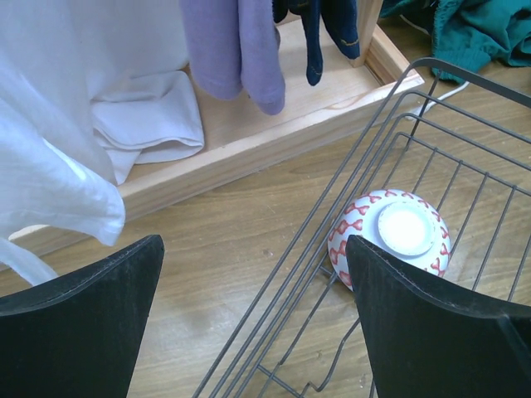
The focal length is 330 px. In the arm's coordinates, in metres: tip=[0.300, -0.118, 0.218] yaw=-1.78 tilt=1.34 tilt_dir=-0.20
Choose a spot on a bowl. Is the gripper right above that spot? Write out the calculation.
Bowl: at (393, 219)
Where the gripper would land: (267, 304)
Gap right in the picture ≈ 0.111 m
Gap up in the picture ≈ 0.063 m
Picture right, in the arm's axes = (cos(yaw), sin(yaw)) = (cos(-1.78), sin(-1.78)) = (-0.208, -0.978)
Picture up, in the arm's axes = (-sin(yaw), cos(yaw)) = (0.978, -0.208)
Move = gap right * picture right + gap up * picture up = 0.111 * (-0.208, -0.978) + 0.063 * (0.978, -0.208) = (0.039, -0.122) m
Target = tip + move = (0.300, -0.118) + (0.039, -0.122) = (0.339, -0.240) m
Length of the move = sqrt(0.039^2 + (-0.122)^2) = 0.128 m
Lined up (within 0.02 m)? 0.128 >= 0.02, so no
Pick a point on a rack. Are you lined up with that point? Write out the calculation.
Rack: at (247, 141)
Where the gripper would land: (267, 304)
Gap right in the picture ≈ -0.021 m
Gap up in the picture ≈ 0.167 m
Picture right, in the arm's axes = (cos(yaw), sin(yaw)) = (cos(-1.78), sin(-1.78)) = (-0.208, -0.978)
Picture up, in the arm's axes = (-sin(yaw), cos(yaw)) = (0.978, -0.208)
Move = gap right * picture right + gap up * picture up = -0.021 * (-0.208, -0.978) + 0.167 * (0.978, -0.208) = (0.168, -0.014) m
Target = tip + move = (0.300, -0.118) + (0.168, -0.014) = (0.468, -0.132) m
Length of the move = sqrt(0.168^2 + (-0.014)^2) = 0.169 m
Lined up (within 0.02 m)? 0.169 >= 0.02, so no
